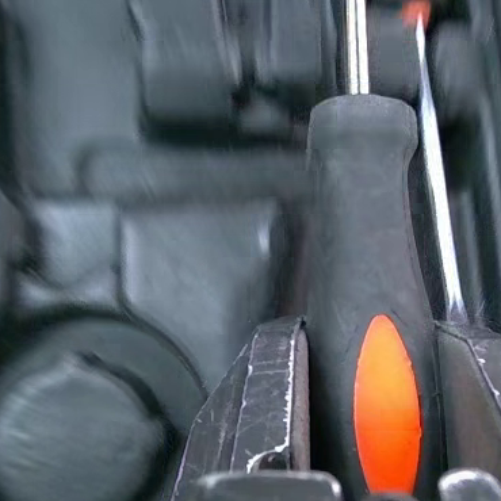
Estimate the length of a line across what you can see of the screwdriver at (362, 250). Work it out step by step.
Actual size ≈ 1.8 cm
Endpoints: (310, 254), (415, 247)
Size in pixels = sqrt((415 - 310)^2 + (254 - 247)^2) = 105 px
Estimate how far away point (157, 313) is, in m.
0.110
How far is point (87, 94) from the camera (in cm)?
12.2
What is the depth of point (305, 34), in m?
0.124
